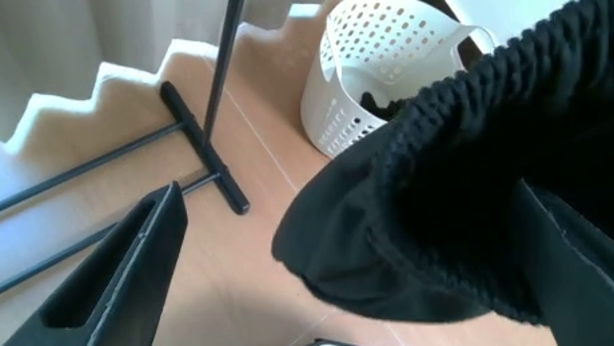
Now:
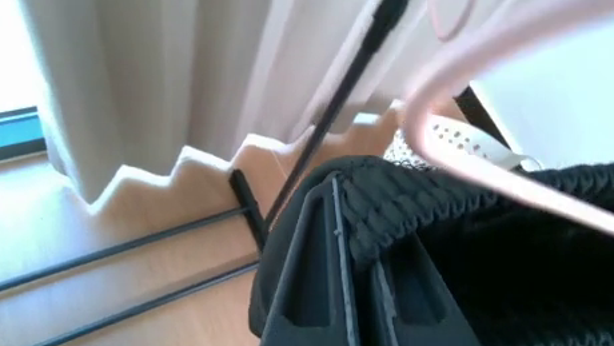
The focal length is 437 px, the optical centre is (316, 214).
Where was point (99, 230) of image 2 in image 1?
[22, 168]
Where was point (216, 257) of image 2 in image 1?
[159, 179]
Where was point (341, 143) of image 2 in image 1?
[278, 40]
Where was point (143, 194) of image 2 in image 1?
[65, 123]
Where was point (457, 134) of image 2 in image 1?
[400, 11]
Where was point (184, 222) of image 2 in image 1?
[117, 147]
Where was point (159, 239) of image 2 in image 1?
[92, 169]
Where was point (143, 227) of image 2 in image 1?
[71, 158]
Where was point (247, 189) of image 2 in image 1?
[180, 101]
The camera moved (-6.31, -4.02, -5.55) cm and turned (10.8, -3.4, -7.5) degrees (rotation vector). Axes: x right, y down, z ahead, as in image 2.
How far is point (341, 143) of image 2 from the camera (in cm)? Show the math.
Same point in image 1: (278, 40)
Lens distortion: small
Corrected for the turn = (278, 40) rotated by (-10.8, 3.4, 7.5) degrees = (322, 128)
Disparity in x = 322 - 341 = -19 px
Pixels from centre = 322 - 316 = 6 px
Depth = (focal length * move right - pixels from centre * move ahead) / disparity = (437 * (-6.31) - 6 * (-5.55)) / (-19) = (-2757.47 - (-33.3)) / (-19) = -2724.17 / (-19) = 143.4 cm
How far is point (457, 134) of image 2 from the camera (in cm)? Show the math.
Same point in image 1: (400, 11)
Lens distortion: small
Corrected for the turn = (400, 11) rotated by (-10.8, 3.4, 7.5) degrees = (440, 115)
Disparity in y = 115 - 134 = -19 px
Pixels from centre = 115 - 214 = -99 px
Depth = (focal length * move down - pixels from centre * move ahead) / disparity = (437 * (-4.02) - (-99) * (-5.55)) / (-19) = (-1756.74 - 549.45) / (-19) = -2306.19 / (-19) = 121.4 cm
